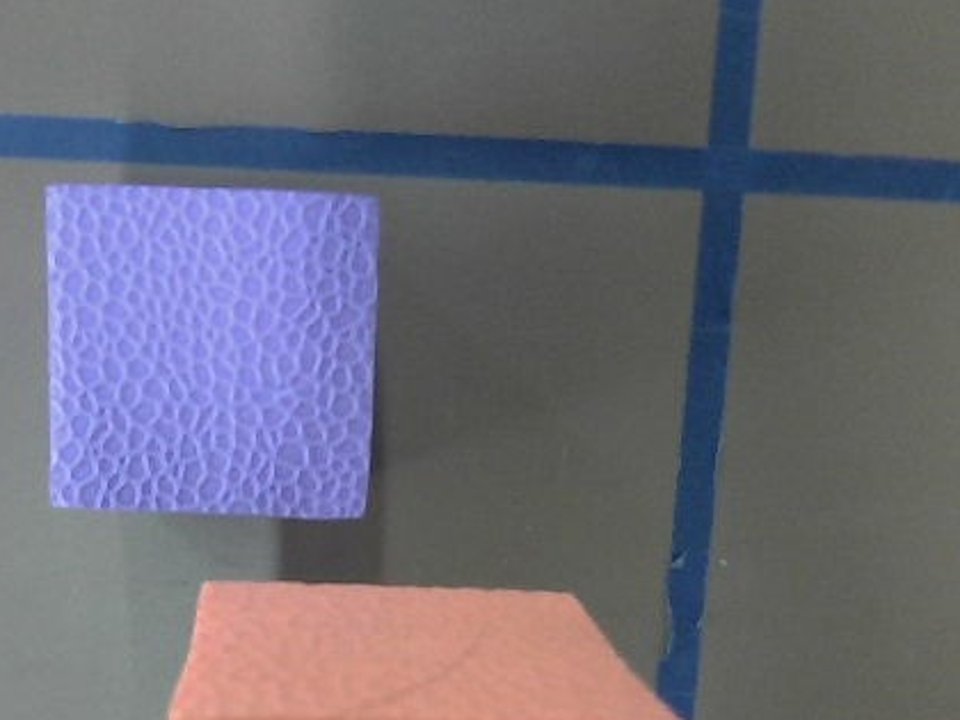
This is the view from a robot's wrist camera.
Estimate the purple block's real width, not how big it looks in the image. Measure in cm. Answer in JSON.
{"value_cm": 5.7}
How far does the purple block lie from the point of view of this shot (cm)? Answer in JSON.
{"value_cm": 18.9}
